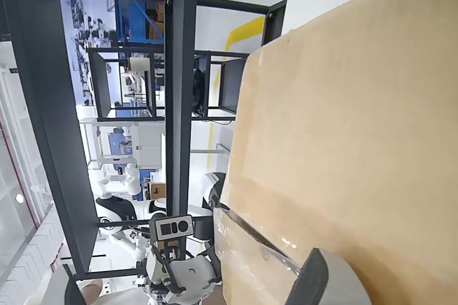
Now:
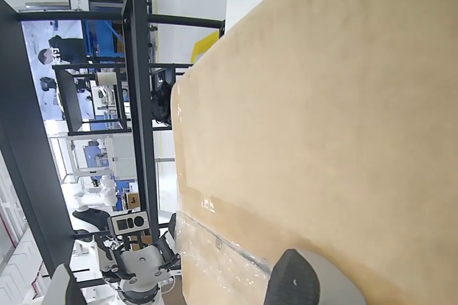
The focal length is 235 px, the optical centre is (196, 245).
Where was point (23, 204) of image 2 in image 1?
[53, 189]
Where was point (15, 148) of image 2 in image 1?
[49, 131]
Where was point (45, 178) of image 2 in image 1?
[75, 164]
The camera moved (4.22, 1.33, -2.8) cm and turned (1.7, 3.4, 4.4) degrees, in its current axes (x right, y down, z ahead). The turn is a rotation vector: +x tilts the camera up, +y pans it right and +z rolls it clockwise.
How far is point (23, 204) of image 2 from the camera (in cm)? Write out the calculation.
Same point in image 1: (53, 189)
Lens distortion: small
With the camera's turn undone = (53, 189) rotated by (-1.7, -3.4, -4.4) degrees = (30, 206)
Shift in x = 30 - 23 = 7 px, too small to triangulate
Depth ≈ 57.7 cm
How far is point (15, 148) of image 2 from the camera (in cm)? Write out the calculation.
Same point in image 1: (49, 131)
Lens distortion: too large to triangulate
Depth ≈ 54.3 cm
